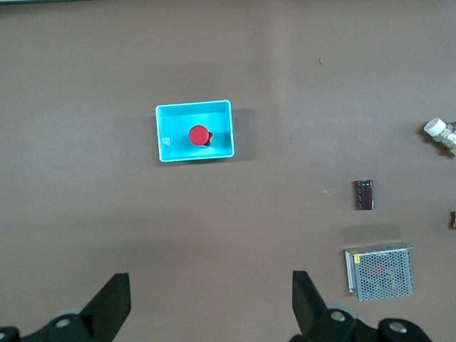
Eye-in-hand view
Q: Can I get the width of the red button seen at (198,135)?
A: 39 mm
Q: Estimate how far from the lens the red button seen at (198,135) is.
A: 516 mm
